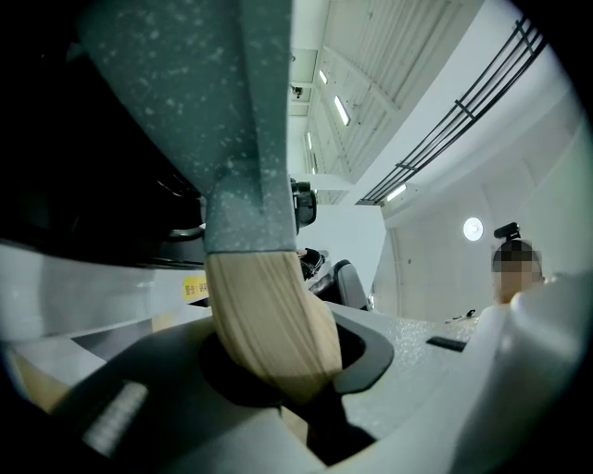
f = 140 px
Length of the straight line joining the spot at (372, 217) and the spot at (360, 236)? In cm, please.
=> 64.2 cm.
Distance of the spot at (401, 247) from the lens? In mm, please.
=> 4311 mm.
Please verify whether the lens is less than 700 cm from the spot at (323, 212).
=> Yes.
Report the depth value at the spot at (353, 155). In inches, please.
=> 100.9 in.
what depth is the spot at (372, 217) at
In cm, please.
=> 336.5 cm.
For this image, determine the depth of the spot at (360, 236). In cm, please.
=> 325.5 cm.
